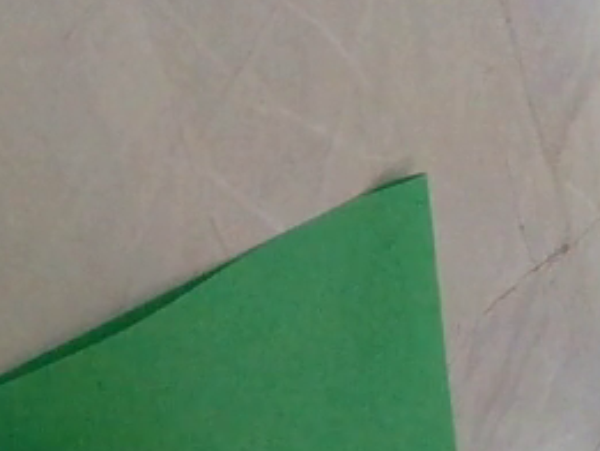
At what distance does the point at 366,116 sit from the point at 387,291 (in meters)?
0.02

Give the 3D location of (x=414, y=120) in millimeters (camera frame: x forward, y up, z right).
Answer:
(104, 12, 13)

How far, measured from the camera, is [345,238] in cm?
9.6

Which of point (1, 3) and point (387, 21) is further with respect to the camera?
point (387, 21)

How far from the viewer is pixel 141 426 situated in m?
0.08

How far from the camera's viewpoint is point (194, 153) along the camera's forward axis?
78 millimetres

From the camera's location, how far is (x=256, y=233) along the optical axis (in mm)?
86

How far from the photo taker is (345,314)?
0.10 metres

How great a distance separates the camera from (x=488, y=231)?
0.403ft

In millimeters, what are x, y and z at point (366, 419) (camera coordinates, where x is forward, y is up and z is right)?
(104, -22, 8)

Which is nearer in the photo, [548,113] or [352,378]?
[352,378]

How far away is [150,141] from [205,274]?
0.047 feet

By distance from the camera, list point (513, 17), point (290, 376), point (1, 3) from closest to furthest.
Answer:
point (1, 3), point (290, 376), point (513, 17)

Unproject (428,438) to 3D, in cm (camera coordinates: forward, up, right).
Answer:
(11.4, -2.7, 1.6)

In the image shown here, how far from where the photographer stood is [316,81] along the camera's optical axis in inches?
3.50

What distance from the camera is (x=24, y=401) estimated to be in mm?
68

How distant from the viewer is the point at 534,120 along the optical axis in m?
0.13

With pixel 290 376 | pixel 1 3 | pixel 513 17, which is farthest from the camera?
pixel 513 17

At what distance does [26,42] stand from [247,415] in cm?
4.2

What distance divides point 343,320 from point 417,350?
1.6cm

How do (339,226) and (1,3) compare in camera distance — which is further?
(339,226)

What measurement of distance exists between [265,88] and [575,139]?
0.232 ft
